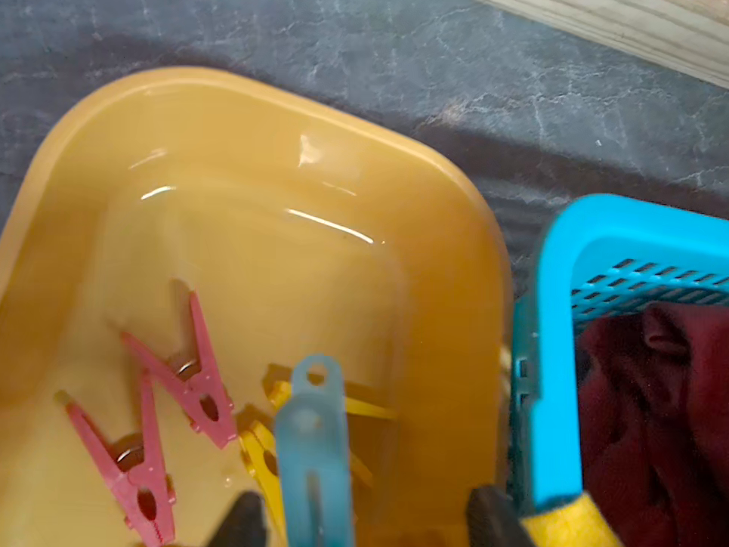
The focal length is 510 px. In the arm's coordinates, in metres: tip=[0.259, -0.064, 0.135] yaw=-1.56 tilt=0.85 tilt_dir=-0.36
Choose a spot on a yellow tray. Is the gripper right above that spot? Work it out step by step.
Yellow tray: at (275, 144)
Going straight down, the gripper lands at: (253, 455)
Error right in the picture ≈ -0.005 m, after correcting for the viewing angle (in raw pixels, the point is right of the landing spot)
Error up in the picture ≈ 0.106 m
Picture right, in the arm's axes = (cos(yaw), sin(yaw)) = (cos(-1.56), sin(-1.56)) = (0.011, -1.000)
Picture up, in the arm's axes = (-sin(yaw), cos(yaw)) = (1.000, 0.011)
Move = error right × picture right + error up × picture up = -0.005 × (0.011, -1.000) + 0.106 × (1.000, 0.011) = (0.106, 0.006) m
New position = tip + move = (0.259, -0.064) + (0.106, 0.006) = (0.365, -0.058) m
Length of the move = √(0.106² + 0.006²) = 0.106 m
Lined up (within 0.02 m)? 0.106 ≥ 0.02, so no
